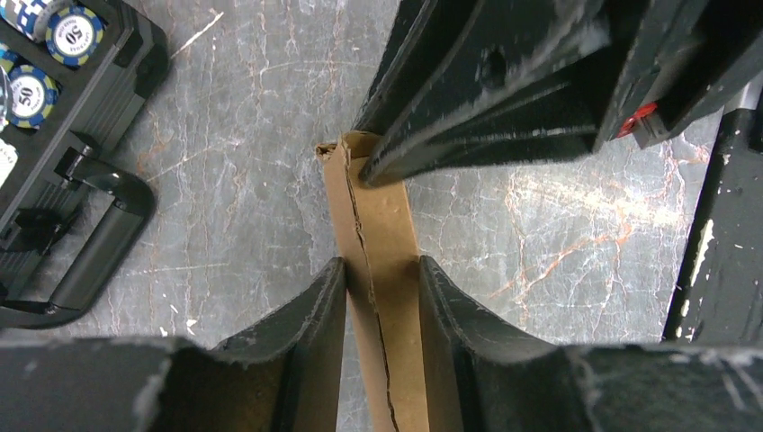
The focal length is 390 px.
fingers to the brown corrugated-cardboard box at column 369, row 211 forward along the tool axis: 14 mm
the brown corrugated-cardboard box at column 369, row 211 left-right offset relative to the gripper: Left 5 mm
